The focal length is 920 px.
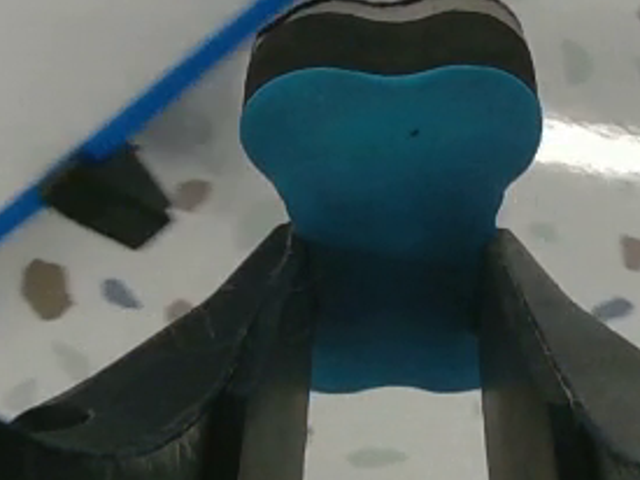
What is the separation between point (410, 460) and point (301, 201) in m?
0.17

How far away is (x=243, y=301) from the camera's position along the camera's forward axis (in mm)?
112

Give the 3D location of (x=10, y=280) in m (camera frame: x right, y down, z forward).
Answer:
(-0.086, 0.011, 0.266)

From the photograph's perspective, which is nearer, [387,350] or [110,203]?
[387,350]

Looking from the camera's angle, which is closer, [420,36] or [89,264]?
[420,36]

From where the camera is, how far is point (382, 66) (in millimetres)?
112

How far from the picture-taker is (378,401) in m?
0.27

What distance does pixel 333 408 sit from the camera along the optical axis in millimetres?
275

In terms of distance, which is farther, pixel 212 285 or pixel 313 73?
pixel 212 285

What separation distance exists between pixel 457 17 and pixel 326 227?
0.04m

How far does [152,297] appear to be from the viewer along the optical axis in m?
0.26

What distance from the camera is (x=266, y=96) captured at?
0.376 feet

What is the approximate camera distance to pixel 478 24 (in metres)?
0.12

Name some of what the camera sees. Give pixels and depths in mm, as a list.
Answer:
- blue eraser (392,115): 114 mm

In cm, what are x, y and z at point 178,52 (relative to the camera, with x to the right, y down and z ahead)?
(-2.9, -3.9, 19.0)

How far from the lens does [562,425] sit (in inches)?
2.99

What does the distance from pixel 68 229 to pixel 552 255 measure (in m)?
0.13
